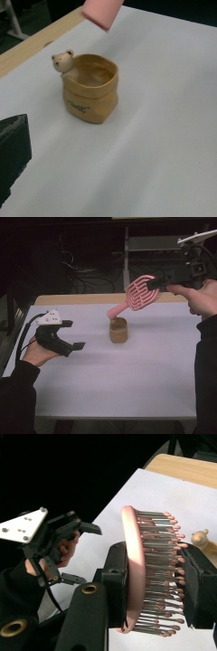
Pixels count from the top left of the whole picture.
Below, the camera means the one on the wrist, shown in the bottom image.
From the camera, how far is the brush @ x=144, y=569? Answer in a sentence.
Its depth is about 8.4 centimeters.

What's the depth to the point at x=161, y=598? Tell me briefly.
Close to 9.0 centimeters.

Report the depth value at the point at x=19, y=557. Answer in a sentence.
The depth is 121.1 centimeters.

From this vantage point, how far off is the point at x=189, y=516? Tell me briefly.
47.0 centimeters or so.

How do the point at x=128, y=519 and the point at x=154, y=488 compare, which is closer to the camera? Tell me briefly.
The point at x=128, y=519, I think.

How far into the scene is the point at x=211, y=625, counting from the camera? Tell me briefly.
Estimated at 7.4 centimeters.

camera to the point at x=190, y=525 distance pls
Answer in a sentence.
I'd estimate 45.7 centimeters.

